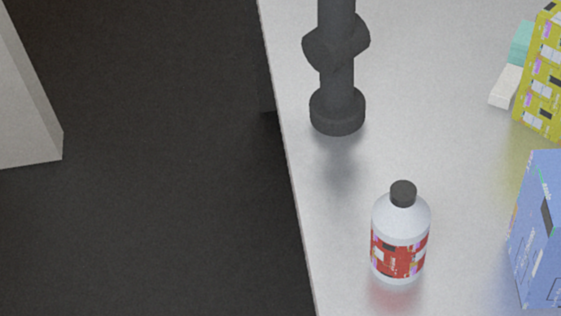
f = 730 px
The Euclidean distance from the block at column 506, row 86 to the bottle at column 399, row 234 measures 36.2 centimetres.
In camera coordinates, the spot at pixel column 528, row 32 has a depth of 109.4 centimetres.
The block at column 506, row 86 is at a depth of 105.5 centimetres.
